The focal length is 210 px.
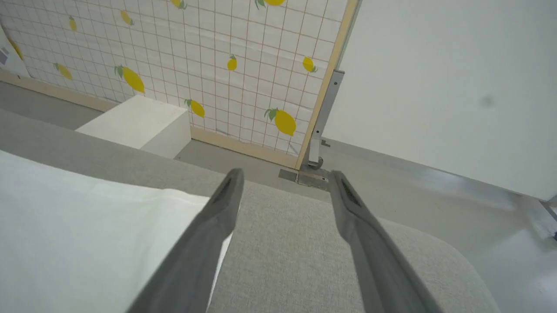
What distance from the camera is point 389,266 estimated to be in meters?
0.061

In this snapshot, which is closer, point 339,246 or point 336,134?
point 339,246

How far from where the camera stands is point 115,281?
0.604ft

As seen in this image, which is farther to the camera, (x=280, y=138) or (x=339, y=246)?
(x=280, y=138)

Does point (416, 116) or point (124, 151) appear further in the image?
point (416, 116)

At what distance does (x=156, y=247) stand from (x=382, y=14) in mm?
812

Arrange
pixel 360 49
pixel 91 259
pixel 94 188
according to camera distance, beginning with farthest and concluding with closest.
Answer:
pixel 360 49 > pixel 94 188 > pixel 91 259

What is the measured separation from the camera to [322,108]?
2.771 feet

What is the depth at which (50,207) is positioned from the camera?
0.221 meters

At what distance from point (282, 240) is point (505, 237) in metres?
1.107

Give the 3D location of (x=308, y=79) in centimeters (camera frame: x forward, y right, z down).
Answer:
(65.5, 9.4, -23.5)

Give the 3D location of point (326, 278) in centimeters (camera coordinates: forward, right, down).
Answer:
(22.9, 5.2, 13.1)

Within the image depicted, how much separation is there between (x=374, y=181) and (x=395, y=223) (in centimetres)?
64.2

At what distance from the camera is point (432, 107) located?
0.779 m

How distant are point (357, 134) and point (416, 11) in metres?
0.460

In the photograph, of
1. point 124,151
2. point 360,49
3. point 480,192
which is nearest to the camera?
point 124,151

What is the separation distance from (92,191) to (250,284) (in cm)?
21.3

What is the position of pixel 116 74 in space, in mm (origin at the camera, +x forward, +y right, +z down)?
(803, -616, -313)

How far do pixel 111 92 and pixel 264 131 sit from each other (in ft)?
2.167

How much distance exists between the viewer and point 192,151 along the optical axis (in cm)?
87.5

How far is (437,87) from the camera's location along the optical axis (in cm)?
73.5

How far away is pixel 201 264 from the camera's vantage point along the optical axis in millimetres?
63

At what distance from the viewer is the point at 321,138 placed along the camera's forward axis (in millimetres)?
994
